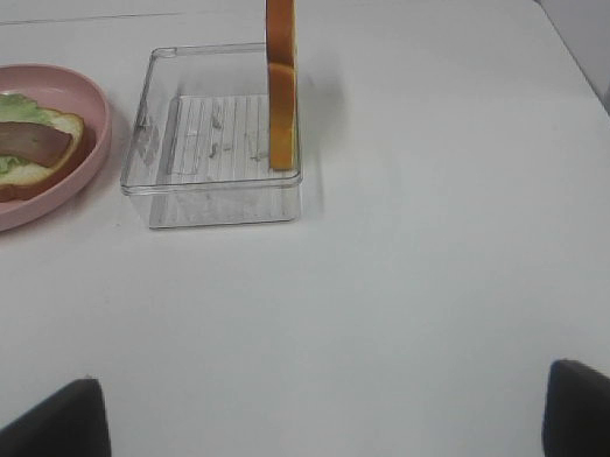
my fingertips and the slice at column 282, row 76: how far apart? In centimeters, please.
It's 35 centimeters.
